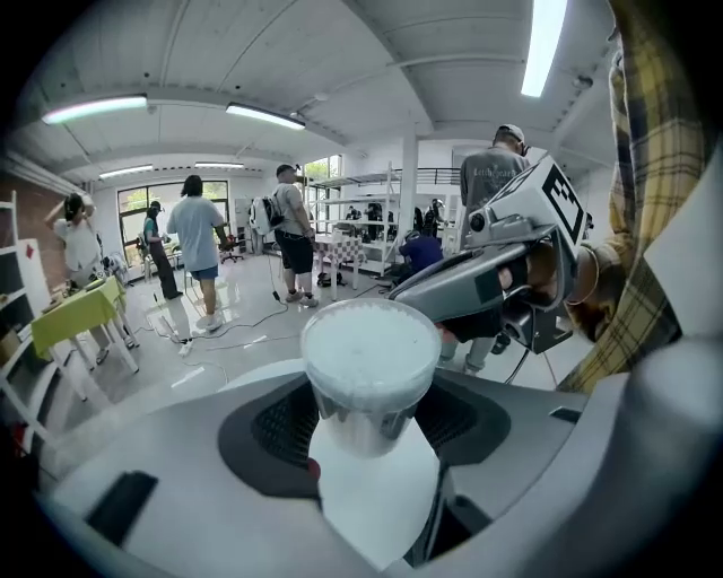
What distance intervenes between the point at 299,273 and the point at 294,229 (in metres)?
0.504

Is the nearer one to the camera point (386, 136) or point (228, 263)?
point (386, 136)

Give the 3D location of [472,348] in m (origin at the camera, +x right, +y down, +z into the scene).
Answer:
(0.757, 0.417, 1.021)

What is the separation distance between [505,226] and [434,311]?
9.6 centimetres

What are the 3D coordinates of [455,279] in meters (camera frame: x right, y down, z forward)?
(0.060, -0.005, 0.102)

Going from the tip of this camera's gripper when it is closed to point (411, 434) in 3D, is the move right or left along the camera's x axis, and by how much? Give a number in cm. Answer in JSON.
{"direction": "right", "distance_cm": 9.1}

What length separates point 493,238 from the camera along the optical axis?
0.420 feet

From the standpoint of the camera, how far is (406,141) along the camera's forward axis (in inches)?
95.41

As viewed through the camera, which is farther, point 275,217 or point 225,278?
point 225,278

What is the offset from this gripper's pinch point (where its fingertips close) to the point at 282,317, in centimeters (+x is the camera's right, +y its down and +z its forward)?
(-89.8, 28.2, 168.3)

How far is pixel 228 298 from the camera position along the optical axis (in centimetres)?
211.1

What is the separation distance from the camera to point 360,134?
2806mm

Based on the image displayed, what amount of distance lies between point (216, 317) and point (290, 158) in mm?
4519

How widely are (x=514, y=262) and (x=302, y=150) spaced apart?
16.790ft

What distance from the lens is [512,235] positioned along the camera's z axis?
10.6cm

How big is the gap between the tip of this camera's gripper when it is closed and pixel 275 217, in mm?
1921

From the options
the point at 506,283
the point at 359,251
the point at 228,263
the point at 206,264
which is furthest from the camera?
the point at 228,263

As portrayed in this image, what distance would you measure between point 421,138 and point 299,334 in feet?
11.899

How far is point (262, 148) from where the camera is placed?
3035mm

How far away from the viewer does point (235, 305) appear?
6.434ft

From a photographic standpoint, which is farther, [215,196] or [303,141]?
[215,196]

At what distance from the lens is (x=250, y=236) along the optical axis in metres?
4.890

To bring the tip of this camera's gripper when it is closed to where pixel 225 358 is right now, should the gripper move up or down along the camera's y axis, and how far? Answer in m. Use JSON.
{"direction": "down", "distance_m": 0.538}

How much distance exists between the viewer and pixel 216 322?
4.957 feet

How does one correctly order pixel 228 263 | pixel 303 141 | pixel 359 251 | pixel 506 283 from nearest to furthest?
pixel 506 283
pixel 359 251
pixel 303 141
pixel 228 263

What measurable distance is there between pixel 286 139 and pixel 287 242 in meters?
2.983

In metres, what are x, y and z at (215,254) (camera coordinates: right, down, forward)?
(-1.544, -0.350, 1.447)
